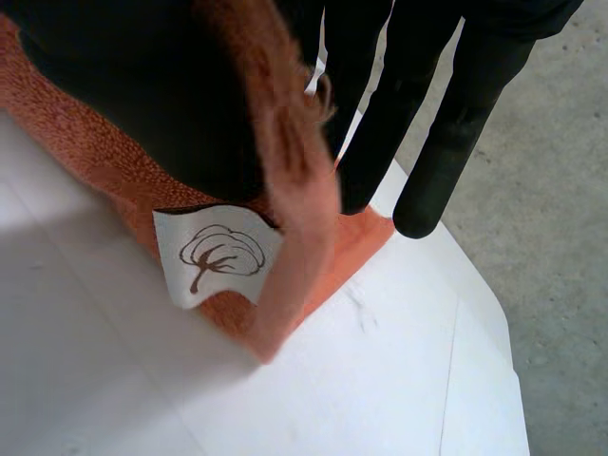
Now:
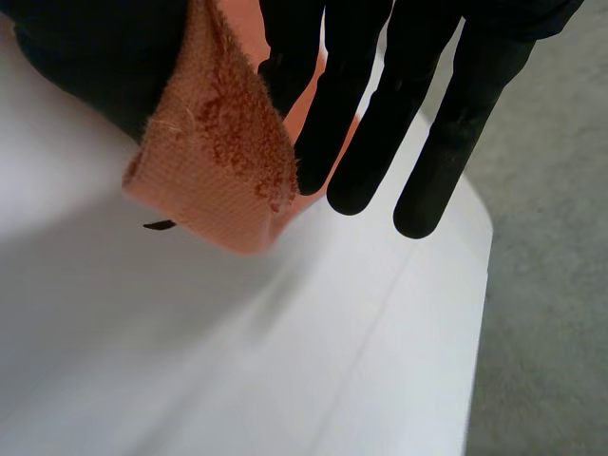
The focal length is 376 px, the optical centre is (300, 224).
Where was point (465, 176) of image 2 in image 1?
[473, 263]
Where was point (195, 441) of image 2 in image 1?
out of view
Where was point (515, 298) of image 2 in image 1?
[532, 393]
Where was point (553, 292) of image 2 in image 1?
[573, 386]
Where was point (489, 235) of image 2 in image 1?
[506, 327]
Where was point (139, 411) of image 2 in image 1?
out of view
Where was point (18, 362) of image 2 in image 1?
out of view
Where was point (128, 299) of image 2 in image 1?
out of view
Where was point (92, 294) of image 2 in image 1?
out of view
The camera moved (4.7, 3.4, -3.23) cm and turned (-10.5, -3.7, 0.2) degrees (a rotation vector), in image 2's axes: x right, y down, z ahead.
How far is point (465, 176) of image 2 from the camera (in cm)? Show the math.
In image 1: (473, 263)
Lens distortion: small
Without the rotation = (473, 263) rotated by (10.5, 3.7, -0.2) degrees = (503, 193)
Disparity in x = 503 - 465 = 38 px
Pixels from centre = 503 - 300 = 203 px
Depth = (focal length × move right - pixels from centre × move ahead) / disparity = (376 × 4.7 - 203 × (-3.23)) / 38 = (1767.2 - (-655.69)) / 38 = 2422.89 / 38 = 63.8 cm
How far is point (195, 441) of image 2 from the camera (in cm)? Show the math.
In image 1: out of view, so can't triangulate
Estimated depth ≈ 16.6 cm
